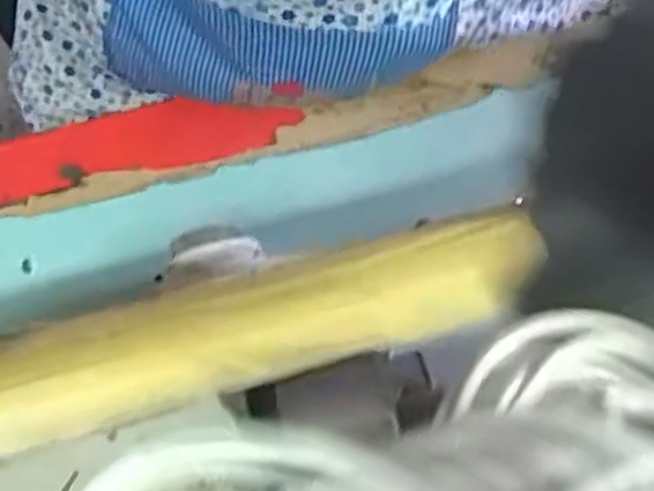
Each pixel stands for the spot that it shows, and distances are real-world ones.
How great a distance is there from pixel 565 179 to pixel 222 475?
0.15m

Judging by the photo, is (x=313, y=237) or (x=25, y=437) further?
(x=313, y=237)

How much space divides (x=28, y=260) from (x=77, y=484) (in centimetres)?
20.7

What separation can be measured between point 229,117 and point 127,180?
6.8 centimetres

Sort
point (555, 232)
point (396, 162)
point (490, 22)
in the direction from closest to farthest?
point (555, 232), point (490, 22), point (396, 162)

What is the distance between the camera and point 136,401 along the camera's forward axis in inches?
10.91

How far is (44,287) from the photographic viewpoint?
0.45m

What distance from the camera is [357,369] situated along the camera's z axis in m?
0.28

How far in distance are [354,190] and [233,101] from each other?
8.2 cm

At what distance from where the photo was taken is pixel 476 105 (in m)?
0.44

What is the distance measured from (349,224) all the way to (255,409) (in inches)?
7.25

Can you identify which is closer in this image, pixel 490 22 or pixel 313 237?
pixel 490 22

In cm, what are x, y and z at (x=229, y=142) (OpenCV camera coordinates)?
(-5.5, -5.8, 45.5)

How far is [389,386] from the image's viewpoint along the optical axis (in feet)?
0.90

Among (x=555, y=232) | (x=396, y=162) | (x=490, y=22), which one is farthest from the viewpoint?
(x=396, y=162)

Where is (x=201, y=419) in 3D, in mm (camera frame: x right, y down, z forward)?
(-43, 61, 273)

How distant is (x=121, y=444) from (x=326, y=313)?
3.32 inches

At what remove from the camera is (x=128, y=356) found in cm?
28.3

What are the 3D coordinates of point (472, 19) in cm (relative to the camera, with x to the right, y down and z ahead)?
(6.6, -10.3, 36.2)

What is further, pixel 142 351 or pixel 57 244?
pixel 57 244

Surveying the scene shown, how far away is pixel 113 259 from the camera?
1.476 feet

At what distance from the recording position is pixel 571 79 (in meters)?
0.26

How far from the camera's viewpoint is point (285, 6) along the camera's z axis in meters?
0.35
